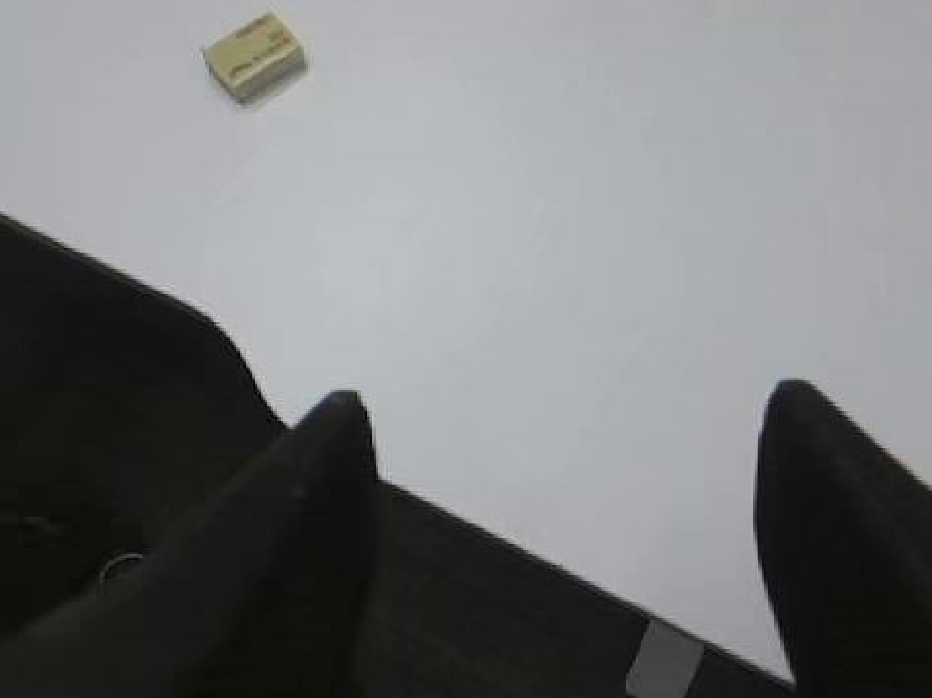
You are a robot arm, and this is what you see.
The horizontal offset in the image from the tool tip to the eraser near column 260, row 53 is 114 millimetres to the left.
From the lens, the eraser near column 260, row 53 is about 365 millimetres away.
